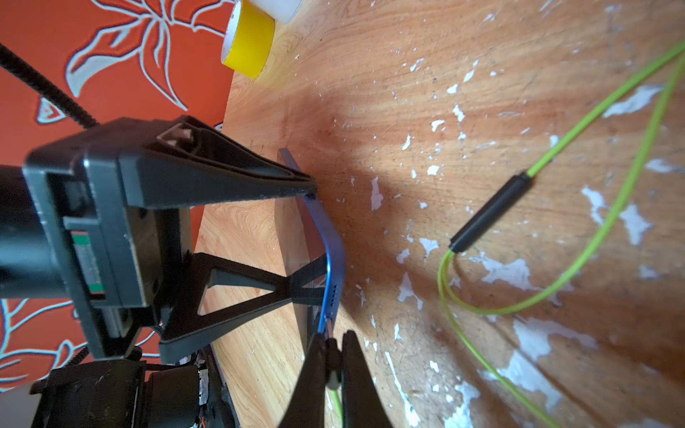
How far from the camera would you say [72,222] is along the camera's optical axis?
0.290ft

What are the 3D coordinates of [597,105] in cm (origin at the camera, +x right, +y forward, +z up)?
(8.6, 7.8, 3.2)

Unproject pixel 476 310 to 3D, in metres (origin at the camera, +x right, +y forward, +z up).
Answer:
(0.056, 0.096, -0.038)

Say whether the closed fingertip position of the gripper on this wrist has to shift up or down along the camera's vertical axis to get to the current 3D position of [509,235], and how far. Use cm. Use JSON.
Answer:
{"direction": "up", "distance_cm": 4.1}

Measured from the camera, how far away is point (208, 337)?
0.13 m

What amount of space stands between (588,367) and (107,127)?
0.642 feet

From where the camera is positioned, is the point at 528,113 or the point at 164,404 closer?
the point at 528,113

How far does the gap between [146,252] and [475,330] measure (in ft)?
0.47

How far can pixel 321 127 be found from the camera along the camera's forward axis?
8.29 inches

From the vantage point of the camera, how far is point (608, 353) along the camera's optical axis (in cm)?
6.9

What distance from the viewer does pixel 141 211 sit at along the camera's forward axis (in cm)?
10.0

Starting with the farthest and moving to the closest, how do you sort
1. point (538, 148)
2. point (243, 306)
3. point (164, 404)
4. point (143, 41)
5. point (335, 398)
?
1. point (143, 41)
2. point (164, 404)
3. point (243, 306)
4. point (538, 148)
5. point (335, 398)

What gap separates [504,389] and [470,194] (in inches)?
2.71

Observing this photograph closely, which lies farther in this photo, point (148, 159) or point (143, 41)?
point (143, 41)

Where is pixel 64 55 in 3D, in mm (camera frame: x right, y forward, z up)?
(-462, 407, 244)

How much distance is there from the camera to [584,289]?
0.244 feet

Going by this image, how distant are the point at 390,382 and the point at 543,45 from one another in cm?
15.3

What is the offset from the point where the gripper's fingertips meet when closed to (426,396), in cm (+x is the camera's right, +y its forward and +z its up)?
(3.9, 1.0, -2.6)

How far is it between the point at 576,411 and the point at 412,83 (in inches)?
5.70

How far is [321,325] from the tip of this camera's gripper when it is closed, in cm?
1.1

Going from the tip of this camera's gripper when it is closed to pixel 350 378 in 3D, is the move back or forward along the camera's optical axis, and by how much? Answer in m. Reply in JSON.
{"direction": "back", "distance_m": 0.023}

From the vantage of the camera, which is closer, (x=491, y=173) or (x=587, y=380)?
(x=587, y=380)

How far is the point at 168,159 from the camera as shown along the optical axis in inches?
3.44

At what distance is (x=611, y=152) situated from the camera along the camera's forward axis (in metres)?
0.07

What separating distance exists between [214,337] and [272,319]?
9.1cm

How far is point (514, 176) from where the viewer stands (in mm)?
89

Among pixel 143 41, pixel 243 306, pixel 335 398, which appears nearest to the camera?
pixel 335 398
